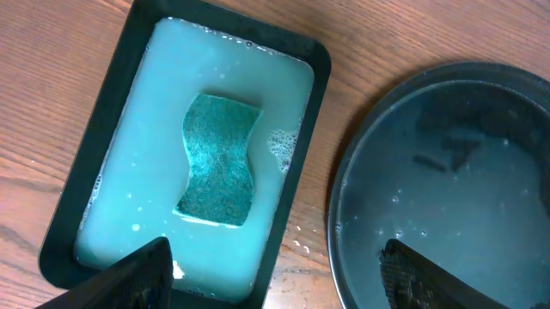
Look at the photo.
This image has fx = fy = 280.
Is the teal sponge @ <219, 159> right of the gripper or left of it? Left.
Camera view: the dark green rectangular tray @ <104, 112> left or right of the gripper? It's left for the dark green rectangular tray @ <104, 112>.
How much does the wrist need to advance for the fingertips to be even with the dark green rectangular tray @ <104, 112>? Estimated 0.165 m.
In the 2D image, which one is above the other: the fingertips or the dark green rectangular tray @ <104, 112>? The dark green rectangular tray @ <104, 112> appears above the fingertips in the 2D image.
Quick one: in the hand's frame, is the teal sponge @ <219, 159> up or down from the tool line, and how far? The TCP, moving up or down in the gripper frame to center on the teal sponge @ <219, 159>, needs to go 0.043 m down.
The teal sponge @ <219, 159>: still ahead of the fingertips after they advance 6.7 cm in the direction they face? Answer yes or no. Yes
